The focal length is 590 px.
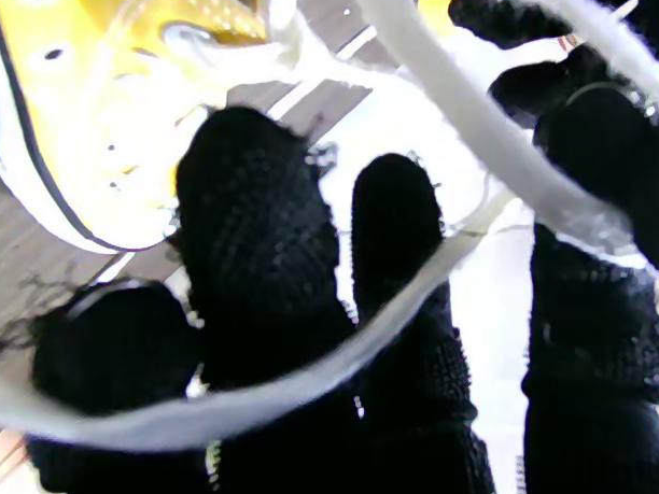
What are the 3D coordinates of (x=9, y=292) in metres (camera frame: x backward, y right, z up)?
(-0.308, -0.158, -0.022)

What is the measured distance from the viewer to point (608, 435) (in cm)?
10.5

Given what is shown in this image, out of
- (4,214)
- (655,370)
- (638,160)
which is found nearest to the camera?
(638,160)

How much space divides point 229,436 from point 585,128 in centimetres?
7.1

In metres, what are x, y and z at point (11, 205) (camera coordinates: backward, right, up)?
(-0.245, -0.126, 0.017)

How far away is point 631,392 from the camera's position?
0.349 ft

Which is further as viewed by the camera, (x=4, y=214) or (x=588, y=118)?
(x=4, y=214)

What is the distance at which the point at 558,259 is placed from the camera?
10.8cm

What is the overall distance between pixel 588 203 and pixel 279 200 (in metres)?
0.047

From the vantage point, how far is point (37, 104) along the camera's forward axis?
0.144 m

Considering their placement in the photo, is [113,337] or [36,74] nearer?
[113,337]

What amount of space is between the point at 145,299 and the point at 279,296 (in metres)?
0.019

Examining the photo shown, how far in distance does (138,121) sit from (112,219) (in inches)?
2.01

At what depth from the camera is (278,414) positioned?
0.089 meters

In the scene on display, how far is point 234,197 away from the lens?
0.261 feet

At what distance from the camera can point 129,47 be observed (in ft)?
0.416

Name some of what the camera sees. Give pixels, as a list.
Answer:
- lace (214, 414)

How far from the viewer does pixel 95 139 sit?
0.545 ft
